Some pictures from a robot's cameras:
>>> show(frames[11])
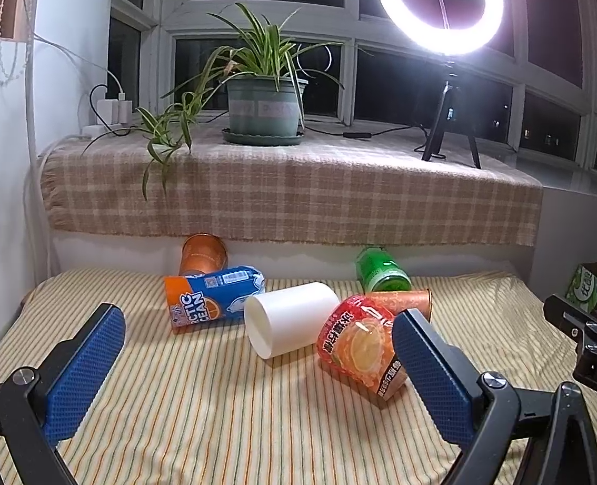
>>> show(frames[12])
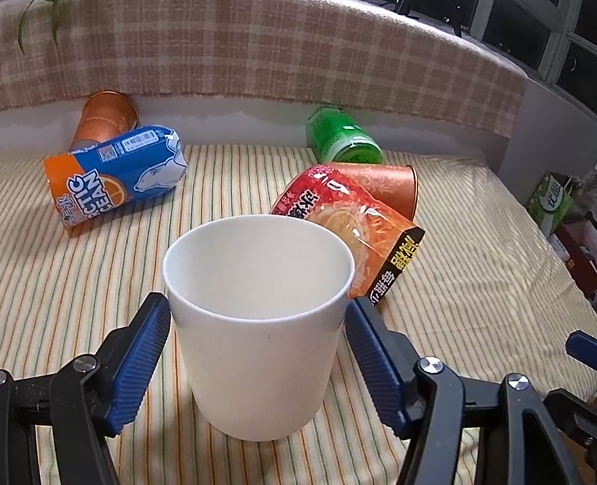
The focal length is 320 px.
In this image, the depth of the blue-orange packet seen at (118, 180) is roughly 9 inches.
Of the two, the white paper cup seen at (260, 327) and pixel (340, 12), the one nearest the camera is the white paper cup seen at (260, 327).
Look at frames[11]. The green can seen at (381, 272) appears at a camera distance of 17 inches.
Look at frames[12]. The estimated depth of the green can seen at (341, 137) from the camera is 13 inches.
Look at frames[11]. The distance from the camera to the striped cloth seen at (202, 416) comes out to 11 inches.
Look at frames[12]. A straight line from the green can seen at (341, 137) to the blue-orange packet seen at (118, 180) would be 9 inches long.
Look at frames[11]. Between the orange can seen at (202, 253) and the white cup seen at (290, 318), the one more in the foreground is the white cup.
